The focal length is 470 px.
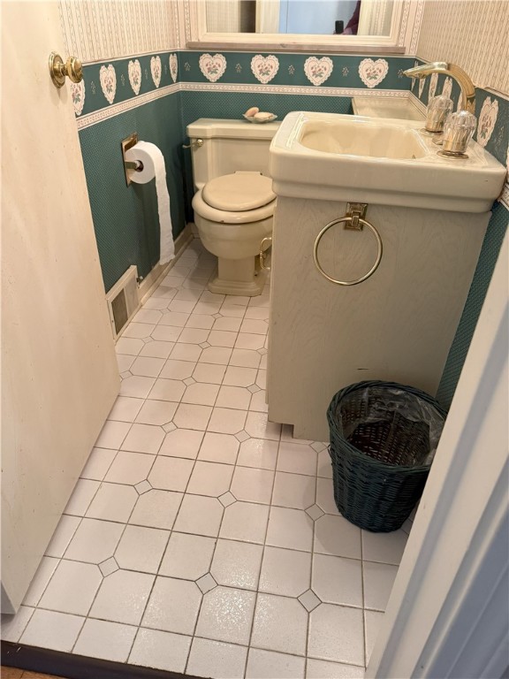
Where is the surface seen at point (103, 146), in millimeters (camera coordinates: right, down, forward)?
(-527, -675, 1629)

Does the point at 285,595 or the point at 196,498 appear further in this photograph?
the point at 196,498

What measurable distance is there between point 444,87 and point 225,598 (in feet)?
5.17

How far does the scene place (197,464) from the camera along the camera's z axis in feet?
4.50

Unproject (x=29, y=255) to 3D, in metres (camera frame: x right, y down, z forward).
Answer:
(-0.47, -0.17, 0.96)

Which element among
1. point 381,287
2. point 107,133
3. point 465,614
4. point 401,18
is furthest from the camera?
point 401,18

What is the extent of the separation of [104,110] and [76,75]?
2.07ft

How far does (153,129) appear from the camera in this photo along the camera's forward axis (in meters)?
2.07

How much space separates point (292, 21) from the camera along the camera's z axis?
7.27 feet

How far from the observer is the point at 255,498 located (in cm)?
128

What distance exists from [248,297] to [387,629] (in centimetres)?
164

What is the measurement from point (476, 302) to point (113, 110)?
140 centimetres

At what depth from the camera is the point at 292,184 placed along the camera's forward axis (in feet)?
3.43

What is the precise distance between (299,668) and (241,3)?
2626 millimetres

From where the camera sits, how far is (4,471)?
900 millimetres

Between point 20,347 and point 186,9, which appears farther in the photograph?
point 186,9

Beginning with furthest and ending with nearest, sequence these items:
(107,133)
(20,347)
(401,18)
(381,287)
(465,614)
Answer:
(401,18)
(107,133)
(381,287)
(20,347)
(465,614)

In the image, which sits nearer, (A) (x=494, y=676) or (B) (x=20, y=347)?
(A) (x=494, y=676)

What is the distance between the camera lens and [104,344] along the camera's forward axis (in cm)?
141

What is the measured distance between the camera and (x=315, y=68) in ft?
7.38

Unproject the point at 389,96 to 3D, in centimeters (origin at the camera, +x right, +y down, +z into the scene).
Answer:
(65, -116, 223)

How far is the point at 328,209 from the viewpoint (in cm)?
107

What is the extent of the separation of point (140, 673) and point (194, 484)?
1.54 feet
